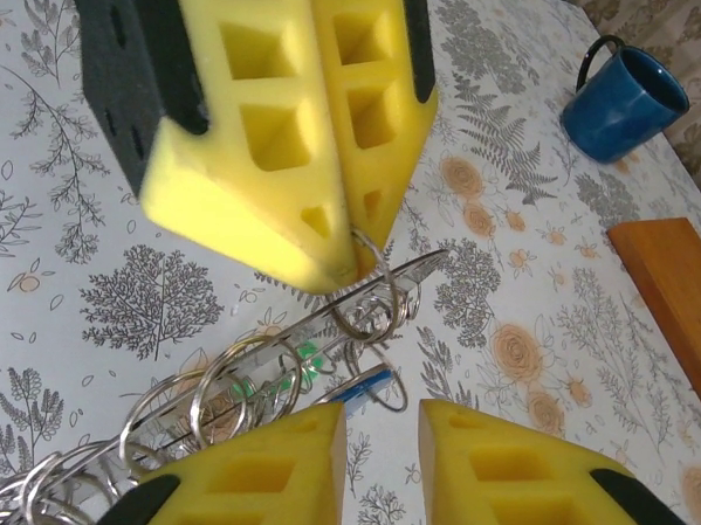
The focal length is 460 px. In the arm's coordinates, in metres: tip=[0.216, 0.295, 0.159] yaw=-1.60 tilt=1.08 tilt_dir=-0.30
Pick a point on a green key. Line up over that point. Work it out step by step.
Green key: pixel (307, 360)
Spot straight below the gripper: (241, 490)
Error right in the image ≈ 0.024 m
Error up in the image ≈ 0.061 m
Image right, in the arm's axes = (cos(yaw), sin(yaw)) = (cos(-1.60), sin(-1.60)) = (-0.029, -1.000)
Image up, in the arm's axes = (-sin(yaw), cos(yaw)) = (1.000, -0.029)
Move = error right · image right + error up · image up = 0.024 · (-0.029, -1.000) + 0.061 · (1.000, -0.029) = (0.060, -0.026) m
New position = tip + move = (0.216, 0.295) + (0.060, -0.026) = (0.276, 0.269) m
Distance to move = √(0.060² + (-0.026)²) = 0.065 m
Lined up before the move (within 0.02 m)? 0.065 ≥ 0.02, so no
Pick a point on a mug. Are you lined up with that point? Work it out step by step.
Mug: pixel (622, 102)
Spot straight below the gripper: (241, 490)
Error right in the image ≈ 0.290 m
Error up in the image ≈ 0.323 m
Image right, in the arm's axes = (cos(yaw), sin(yaw)) = (cos(-1.60), sin(-1.60)) = (-0.029, -1.000)
Image up, in the arm's axes = (-sin(yaw), cos(yaw)) = (1.000, -0.029)
Move = error right · image right + error up · image up = 0.290 · (-0.029, -1.000) + 0.323 · (1.000, -0.029) = (0.315, -0.299) m
New position = tip + move = (0.216, 0.295) + (0.315, -0.299) = (0.531, -0.004) m
Distance to move = √(0.315² + (-0.299)²) = 0.434 m
Lined up (within 0.02 m)? 0.434 ≥ 0.02, so no
